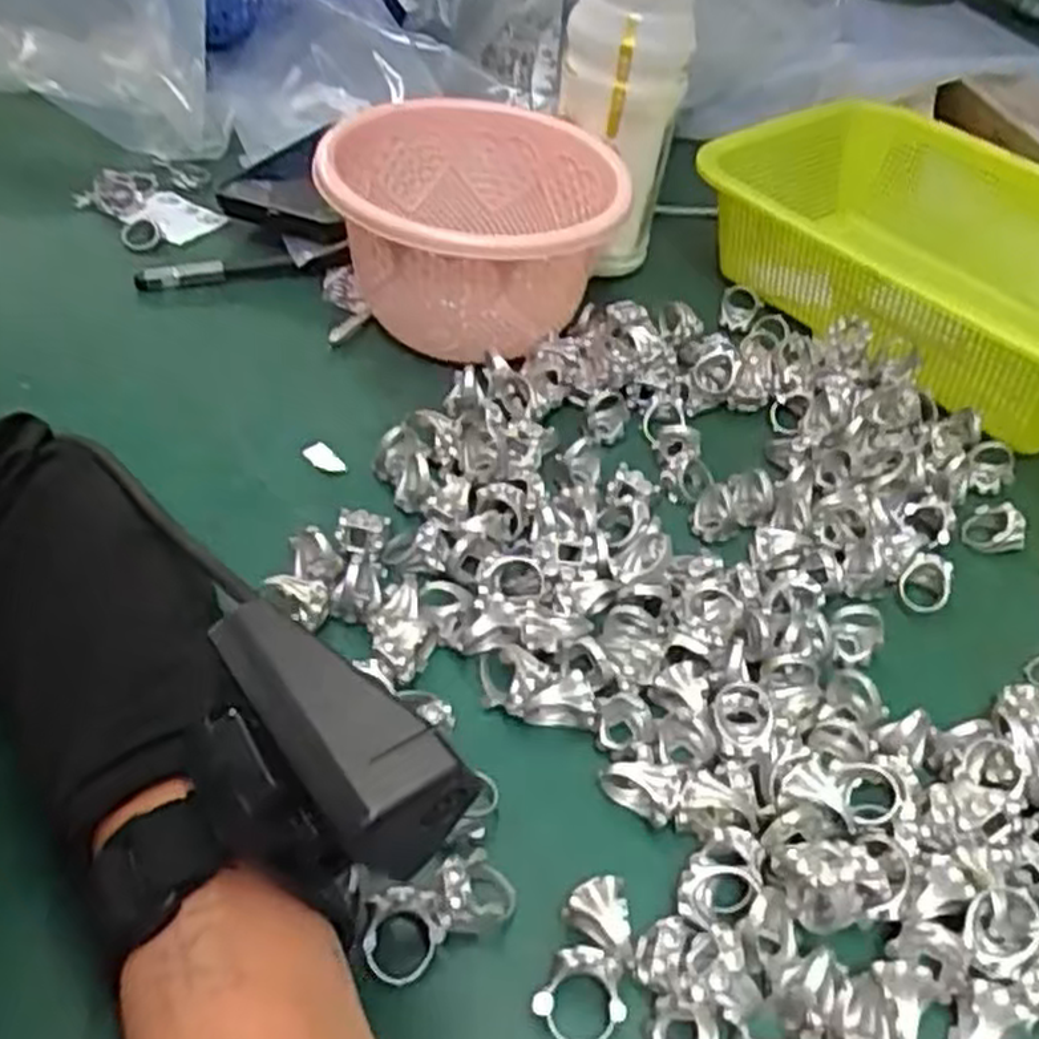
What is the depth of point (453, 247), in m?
0.450
